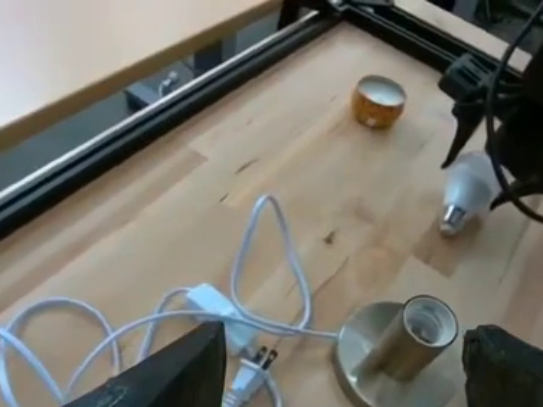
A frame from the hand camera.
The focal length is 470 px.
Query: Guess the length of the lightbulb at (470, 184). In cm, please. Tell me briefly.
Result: close to 8.0 centimeters
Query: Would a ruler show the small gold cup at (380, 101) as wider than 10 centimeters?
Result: Nope.
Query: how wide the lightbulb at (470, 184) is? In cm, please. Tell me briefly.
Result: Best guess: 5.2 centimeters.
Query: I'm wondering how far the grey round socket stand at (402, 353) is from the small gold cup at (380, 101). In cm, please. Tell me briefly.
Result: That's roughly 32.0 centimeters.
